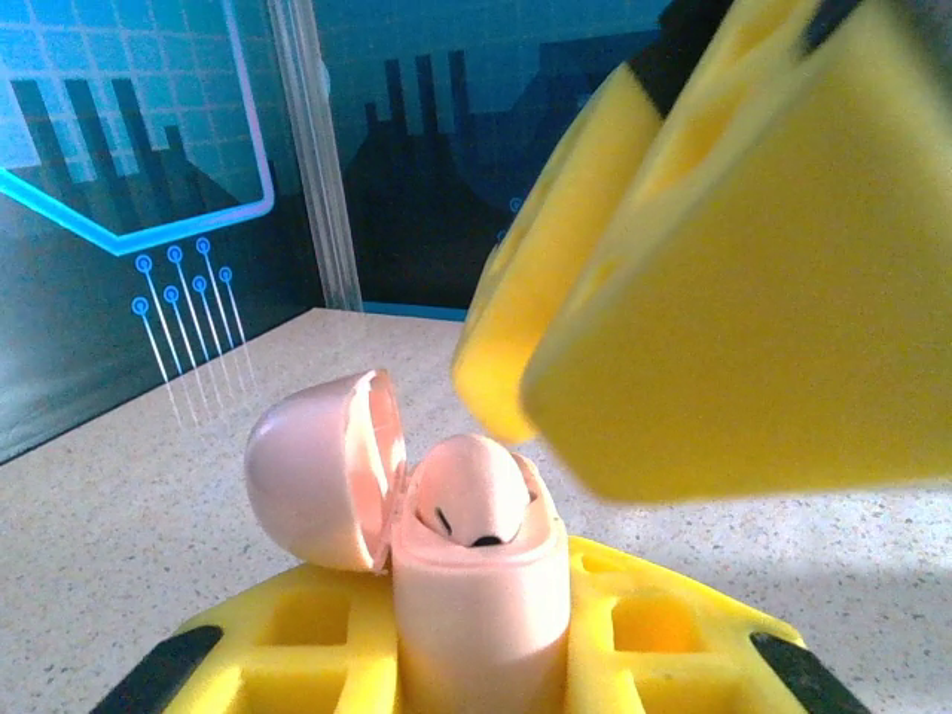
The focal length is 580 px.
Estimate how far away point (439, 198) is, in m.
0.722
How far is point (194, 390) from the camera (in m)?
0.589
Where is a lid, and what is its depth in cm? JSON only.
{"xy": [325, 457], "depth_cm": 5.9}
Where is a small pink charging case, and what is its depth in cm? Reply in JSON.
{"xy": [484, 613], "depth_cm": 5.7}
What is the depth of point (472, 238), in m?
0.724
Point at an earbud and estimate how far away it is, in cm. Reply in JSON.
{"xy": [473, 491], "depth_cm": 6.4}
